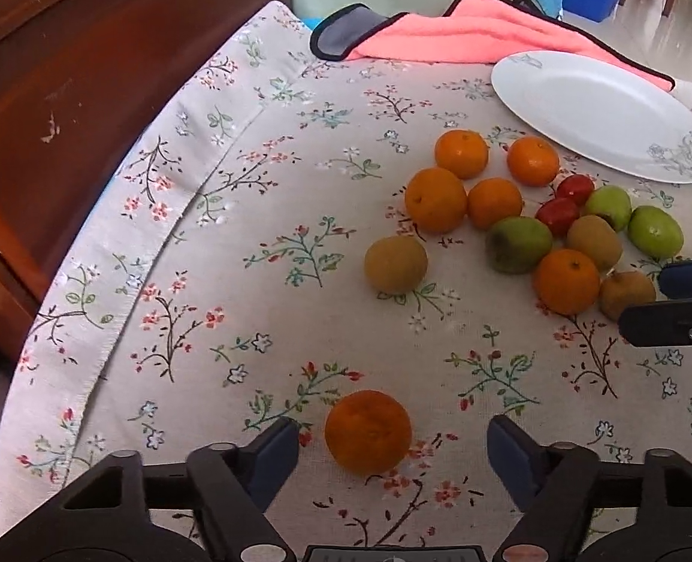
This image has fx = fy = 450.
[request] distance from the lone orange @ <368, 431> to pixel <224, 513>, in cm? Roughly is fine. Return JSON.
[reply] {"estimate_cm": 8}
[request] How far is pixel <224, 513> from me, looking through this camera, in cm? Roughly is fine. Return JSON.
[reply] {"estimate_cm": 7}
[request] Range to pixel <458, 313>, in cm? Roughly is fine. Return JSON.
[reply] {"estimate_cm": 20}
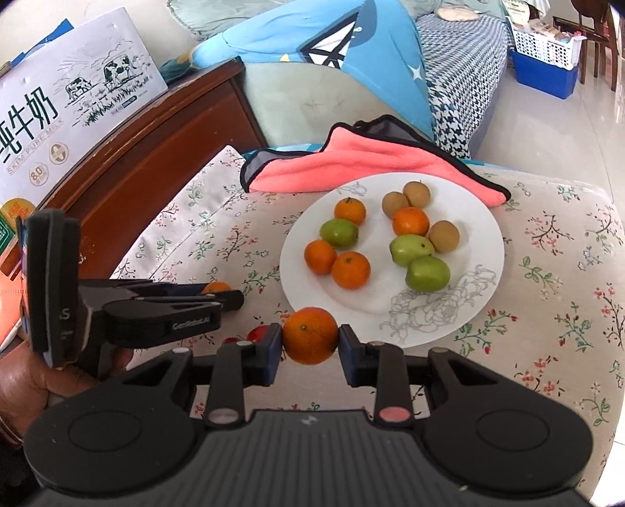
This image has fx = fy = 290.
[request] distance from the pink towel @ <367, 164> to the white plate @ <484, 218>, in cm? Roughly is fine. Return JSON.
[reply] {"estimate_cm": 15}
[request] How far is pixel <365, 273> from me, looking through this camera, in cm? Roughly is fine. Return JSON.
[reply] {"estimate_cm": 23}
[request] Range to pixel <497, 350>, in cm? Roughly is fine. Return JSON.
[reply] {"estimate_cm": 17}
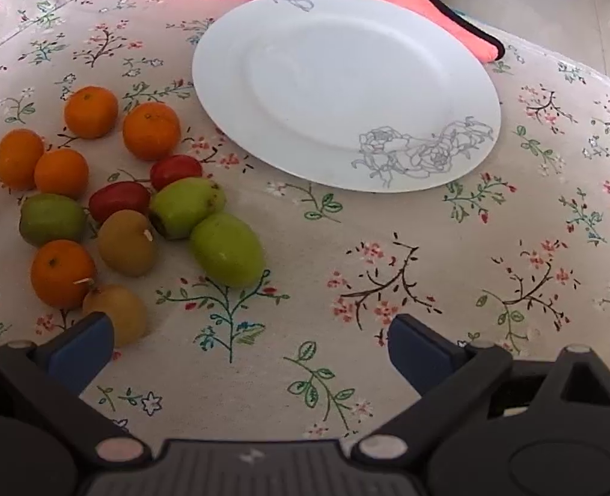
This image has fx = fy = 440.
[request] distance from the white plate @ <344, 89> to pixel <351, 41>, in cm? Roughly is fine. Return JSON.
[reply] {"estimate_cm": 6}
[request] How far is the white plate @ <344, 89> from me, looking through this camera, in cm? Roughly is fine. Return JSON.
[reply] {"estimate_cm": 28}
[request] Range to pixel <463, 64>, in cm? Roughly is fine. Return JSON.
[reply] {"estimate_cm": 30}
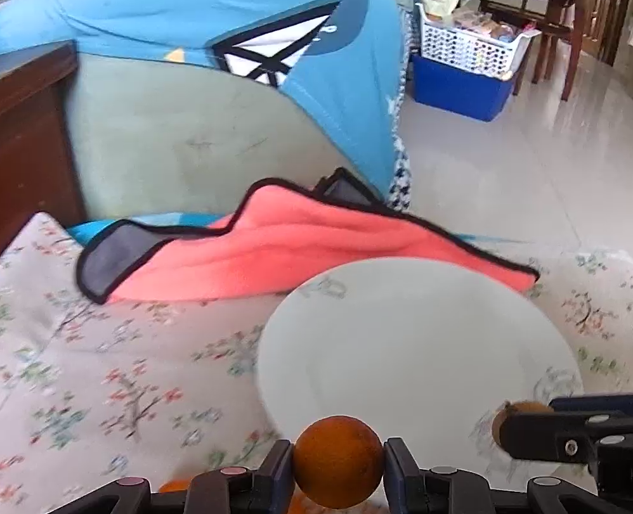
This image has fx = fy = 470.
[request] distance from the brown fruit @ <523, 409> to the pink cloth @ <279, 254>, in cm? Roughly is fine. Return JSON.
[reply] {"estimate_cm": 23}
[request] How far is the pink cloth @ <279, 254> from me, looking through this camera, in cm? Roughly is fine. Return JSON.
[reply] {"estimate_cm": 35}
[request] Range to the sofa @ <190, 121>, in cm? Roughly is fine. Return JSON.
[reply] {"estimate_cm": 41}
